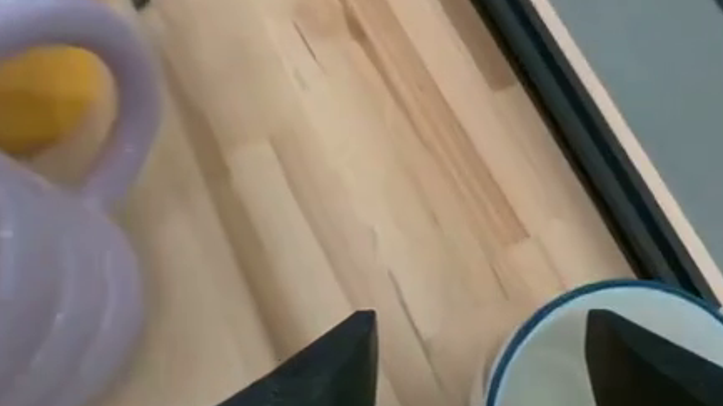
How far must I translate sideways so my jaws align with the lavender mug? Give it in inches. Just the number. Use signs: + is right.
-4.4
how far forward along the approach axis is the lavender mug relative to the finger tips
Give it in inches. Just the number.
1.0
